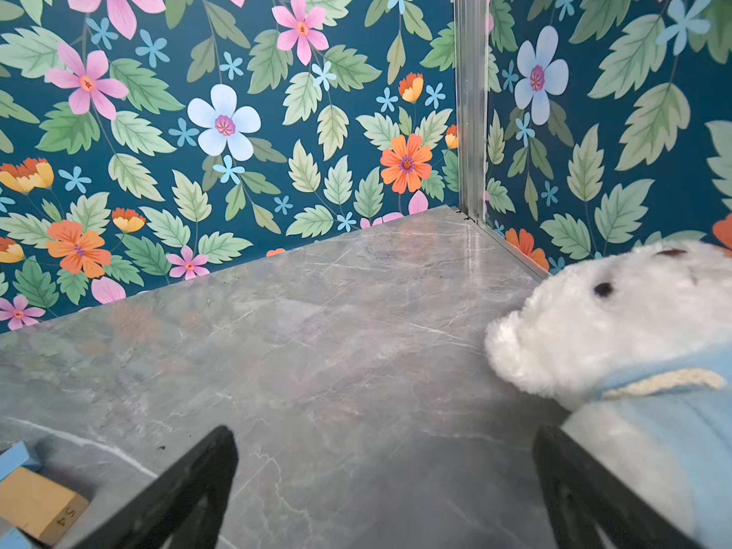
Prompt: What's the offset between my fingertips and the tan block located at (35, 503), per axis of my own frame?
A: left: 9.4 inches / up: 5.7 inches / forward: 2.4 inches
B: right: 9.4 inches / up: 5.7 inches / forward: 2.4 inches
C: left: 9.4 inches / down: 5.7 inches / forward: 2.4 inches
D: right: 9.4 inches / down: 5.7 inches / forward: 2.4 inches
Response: C

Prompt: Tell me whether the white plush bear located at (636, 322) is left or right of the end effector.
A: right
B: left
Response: A

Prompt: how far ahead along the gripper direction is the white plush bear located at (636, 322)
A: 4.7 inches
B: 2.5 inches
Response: B

